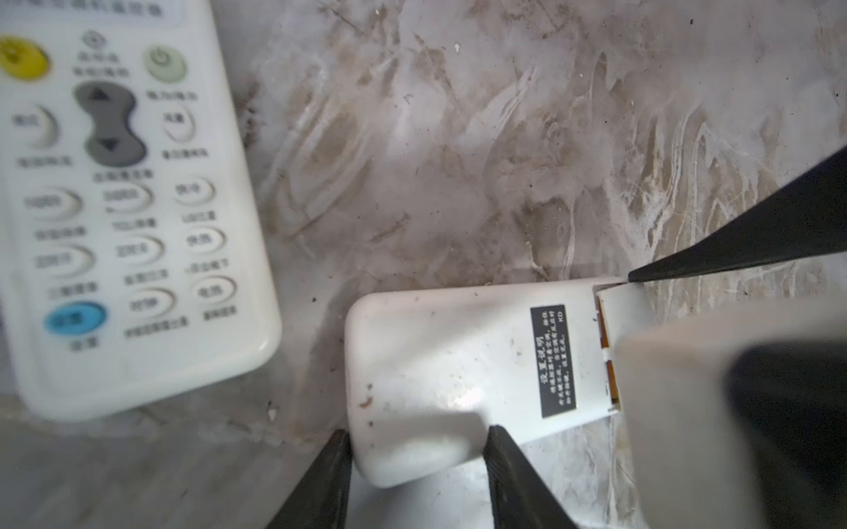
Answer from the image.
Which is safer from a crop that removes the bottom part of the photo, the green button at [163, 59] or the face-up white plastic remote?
The green button.
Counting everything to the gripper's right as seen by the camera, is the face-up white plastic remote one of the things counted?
No.
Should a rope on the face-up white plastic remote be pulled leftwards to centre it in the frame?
No.
